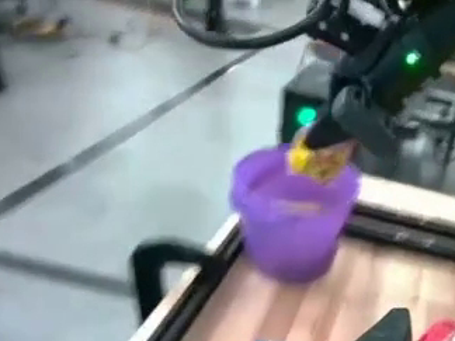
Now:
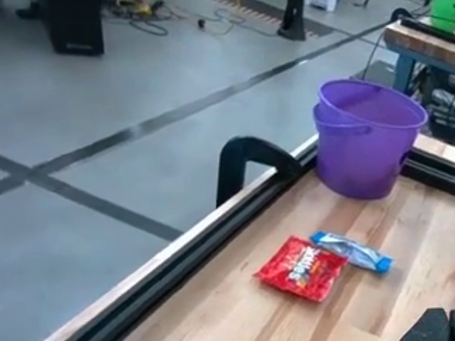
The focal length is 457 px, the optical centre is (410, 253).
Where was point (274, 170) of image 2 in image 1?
[198, 268]
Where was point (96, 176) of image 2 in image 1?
[20, 231]
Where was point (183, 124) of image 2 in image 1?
[110, 157]
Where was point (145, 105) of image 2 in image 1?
[64, 142]
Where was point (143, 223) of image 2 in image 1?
[81, 279]
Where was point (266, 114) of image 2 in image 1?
[200, 132]
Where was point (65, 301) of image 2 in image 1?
out of view
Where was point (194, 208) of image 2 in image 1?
hidden
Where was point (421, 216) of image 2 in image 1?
[371, 288]
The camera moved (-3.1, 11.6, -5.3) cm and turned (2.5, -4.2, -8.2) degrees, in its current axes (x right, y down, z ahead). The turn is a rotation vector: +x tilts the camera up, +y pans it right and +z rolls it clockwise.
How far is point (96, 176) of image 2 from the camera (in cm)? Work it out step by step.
Match in image 1: (20, 231)
Lens distortion: too large to triangulate
Depth ≈ 185.4 cm
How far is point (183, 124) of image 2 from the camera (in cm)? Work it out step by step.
Match in image 1: (110, 157)
Lens distortion: small
Without the rotation = (110, 157) rotated by (-2.5, 4.2, 8.2) degrees = (173, 144)
Shift in y = 144 - 124 = 20 px
Pixels from centre = 144 - 253 = -109 px
Depth = (focal length × move down - pixels from centre × move ahead) / shift = (457 × 11.6 - (-109) × (-5.3)) / 20 = (5301.2 - 577.7) / 20 = 4723.5 / 20 = 236.2 cm
